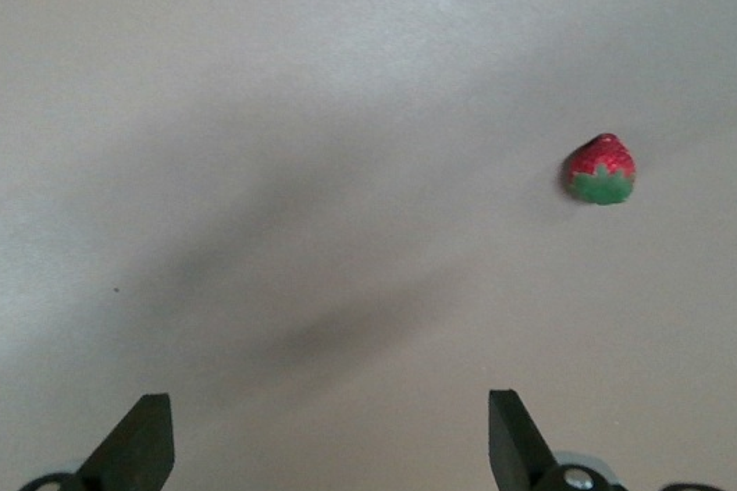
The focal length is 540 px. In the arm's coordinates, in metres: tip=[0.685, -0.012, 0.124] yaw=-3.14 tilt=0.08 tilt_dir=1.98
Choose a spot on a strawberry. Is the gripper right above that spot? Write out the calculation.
Strawberry: pixel (602, 164)
Where the gripper would land: (336, 268)
Offset right in the image: about 0.132 m
Offset up in the image: about 0.057 m
Image right, in the arm's axes = (cos(yaw), sin(yaw)) = (cos(-3.14), sin(-3.14)) = (-1.000, -0.002)
Image up, in the arm's axes = (-sin(yaw), cos(yaw)) = (0.002, -1.000)
Move = offset right * image right + offset up * image up = 0.132 * (-1.000, -0.002) + 0.057 * (0.002, -1.000) = (-0.132, -0.057) m
Goal = tip + move = (0.685, -0.012) + (-0.132, -0.057) = (0.553, -0.069) m
Length of the move = sqrt((-0.132)^2 + (-0.057)^2) = 0.144 m
Lined up (within 0.02 m)? 0.144 >= 0.02, so no
